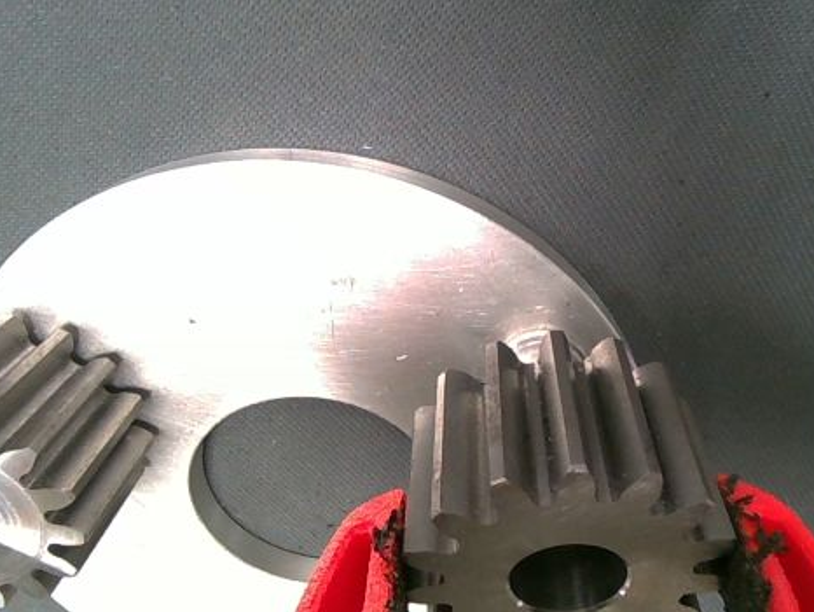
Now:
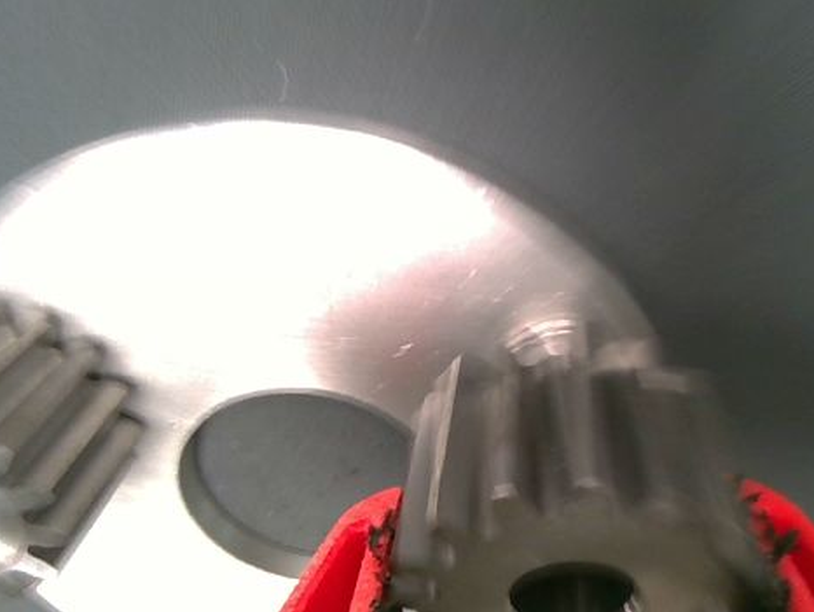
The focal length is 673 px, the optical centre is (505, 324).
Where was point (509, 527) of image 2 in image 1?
moved
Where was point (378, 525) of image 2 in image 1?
on the gripper
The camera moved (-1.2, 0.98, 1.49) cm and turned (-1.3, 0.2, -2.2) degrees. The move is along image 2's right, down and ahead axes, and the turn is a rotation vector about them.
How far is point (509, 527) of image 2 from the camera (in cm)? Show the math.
In image 1: it moved, so can't triangulate
Depth ~ 7.1 cm
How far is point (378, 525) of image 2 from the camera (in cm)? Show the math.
In image 1: it moves with the camera, so can't triangulate
Depth ~ 8.2 cm
